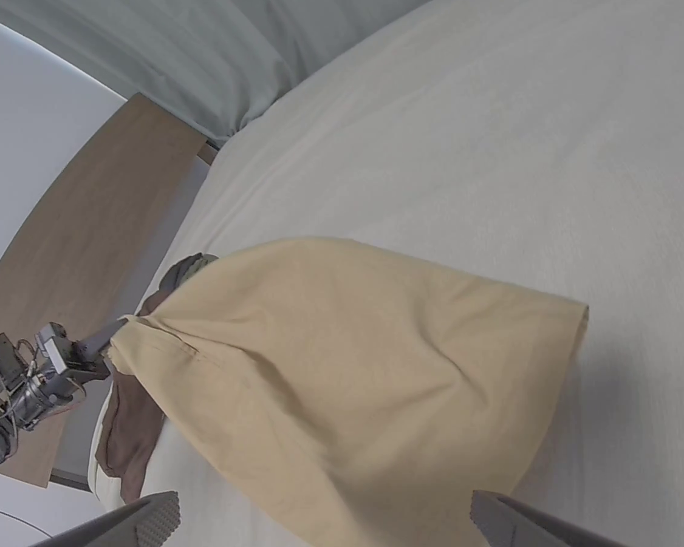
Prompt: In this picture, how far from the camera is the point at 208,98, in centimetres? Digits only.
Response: 122.4

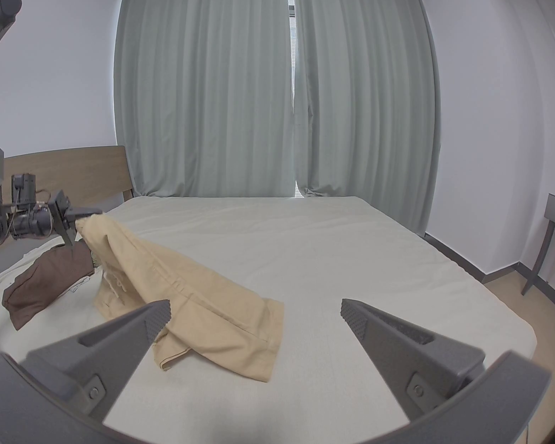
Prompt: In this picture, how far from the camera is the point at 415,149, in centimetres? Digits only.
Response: 132.8

